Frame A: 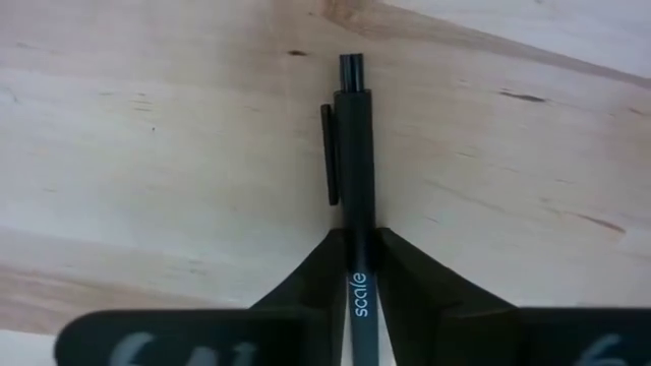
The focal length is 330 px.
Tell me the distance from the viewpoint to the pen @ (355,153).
I'd say 89 mm.
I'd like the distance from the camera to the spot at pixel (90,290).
106 mm, roughly.
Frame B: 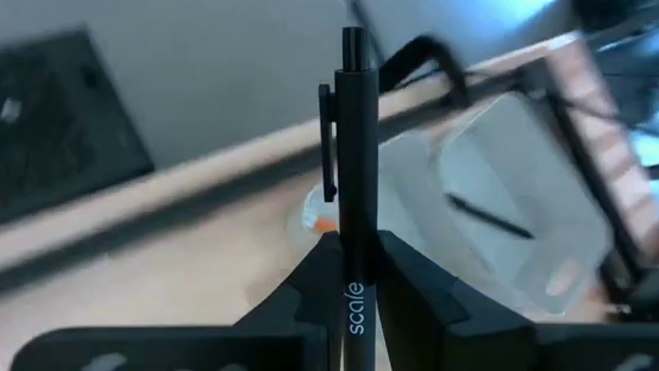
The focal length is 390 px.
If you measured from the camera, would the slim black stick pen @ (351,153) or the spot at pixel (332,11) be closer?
The slim black stick pen @ (351,153) is closer to the camera.
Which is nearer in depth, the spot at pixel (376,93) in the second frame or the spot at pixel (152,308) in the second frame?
Should be the spot at pixel (376,93) in the second frame.
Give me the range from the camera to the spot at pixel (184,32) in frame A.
It's about 79 mm away.
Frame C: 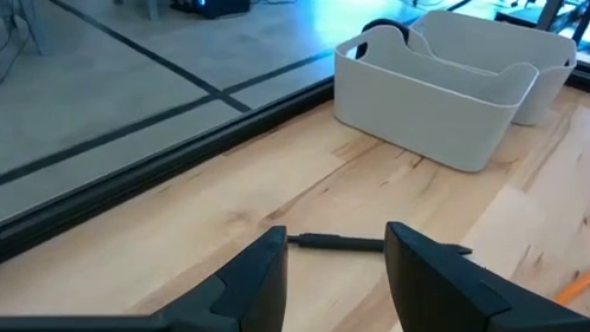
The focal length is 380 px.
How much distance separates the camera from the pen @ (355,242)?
I'd say 296 mm.
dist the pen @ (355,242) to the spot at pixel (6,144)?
Somewhere around 1945 mm.
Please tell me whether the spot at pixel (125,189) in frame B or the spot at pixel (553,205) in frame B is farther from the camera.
I'd go with the spot at pixel (553,205) in frame B.
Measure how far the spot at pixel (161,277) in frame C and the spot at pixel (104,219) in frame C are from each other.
That's roughly 78 mm.
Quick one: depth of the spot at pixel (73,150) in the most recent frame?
Looks like 1687 mm.
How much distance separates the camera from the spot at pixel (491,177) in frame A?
Its depth is about 98 mm.
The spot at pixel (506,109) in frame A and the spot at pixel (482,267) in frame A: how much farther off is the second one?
I'd say 20 mm.
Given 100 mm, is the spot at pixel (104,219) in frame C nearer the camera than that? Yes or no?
No.
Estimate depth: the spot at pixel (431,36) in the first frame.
The depth is 82 mm.
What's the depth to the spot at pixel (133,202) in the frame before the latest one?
Around 298 mm.
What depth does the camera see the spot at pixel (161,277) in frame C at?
The camera is 267 mm from the spot at pixel (161,277) in frame C.
